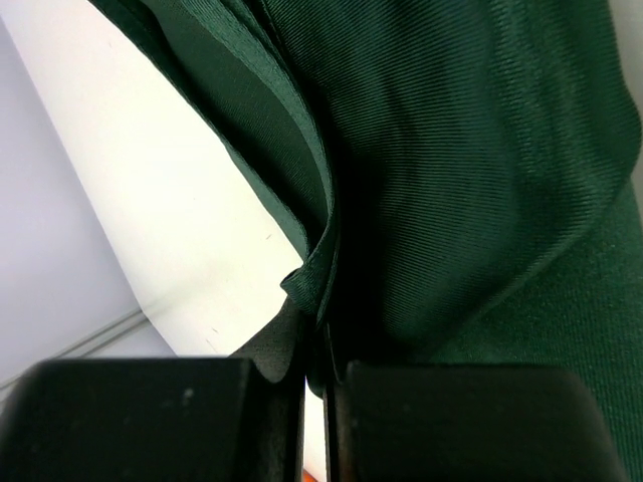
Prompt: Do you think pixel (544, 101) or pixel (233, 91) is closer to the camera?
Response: Pixel (544, 101)

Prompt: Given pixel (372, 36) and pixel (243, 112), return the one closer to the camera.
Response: Pixel (372, 36)

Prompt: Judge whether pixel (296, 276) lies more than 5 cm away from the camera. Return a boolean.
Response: True

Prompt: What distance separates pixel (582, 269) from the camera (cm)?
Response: Approx. 7.8 cm

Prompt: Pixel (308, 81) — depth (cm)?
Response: Approx. 10.8 cm

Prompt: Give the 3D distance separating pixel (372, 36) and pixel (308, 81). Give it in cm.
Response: Approx. 2.7 cm

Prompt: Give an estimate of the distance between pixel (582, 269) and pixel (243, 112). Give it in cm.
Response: Approx. 11.0 cm

